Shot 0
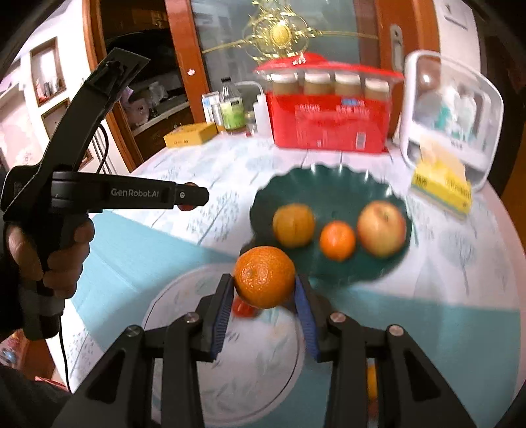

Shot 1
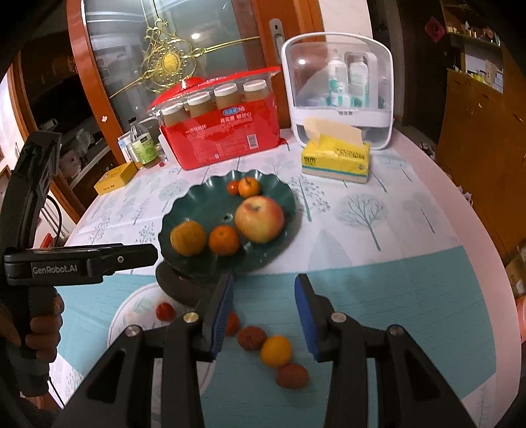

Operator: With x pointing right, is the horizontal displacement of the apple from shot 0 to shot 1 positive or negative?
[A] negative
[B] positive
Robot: A
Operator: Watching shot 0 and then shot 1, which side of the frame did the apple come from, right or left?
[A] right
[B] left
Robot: A
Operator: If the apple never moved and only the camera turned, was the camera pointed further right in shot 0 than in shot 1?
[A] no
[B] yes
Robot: A
